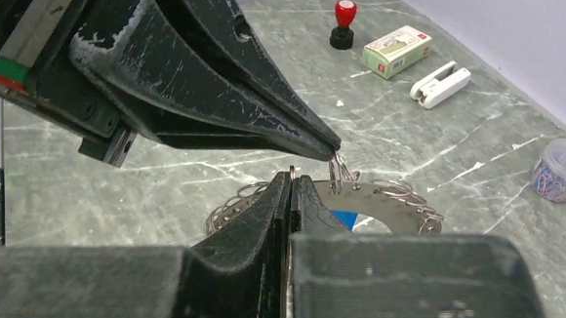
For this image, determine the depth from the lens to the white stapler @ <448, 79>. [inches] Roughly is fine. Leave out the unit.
23
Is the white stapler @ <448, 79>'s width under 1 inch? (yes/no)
No.
